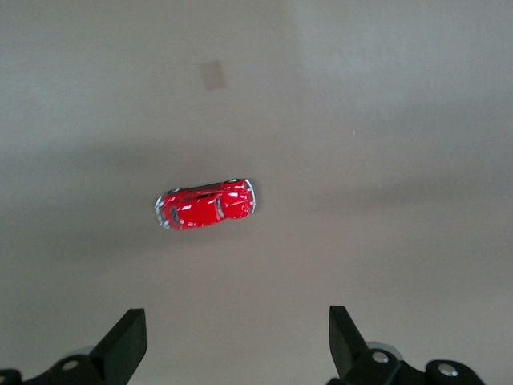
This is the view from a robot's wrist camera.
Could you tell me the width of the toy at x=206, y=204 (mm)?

about 48 millimetres

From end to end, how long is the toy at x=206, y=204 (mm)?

about 122 millimetres

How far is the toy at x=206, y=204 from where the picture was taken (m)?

about 0.358 metres

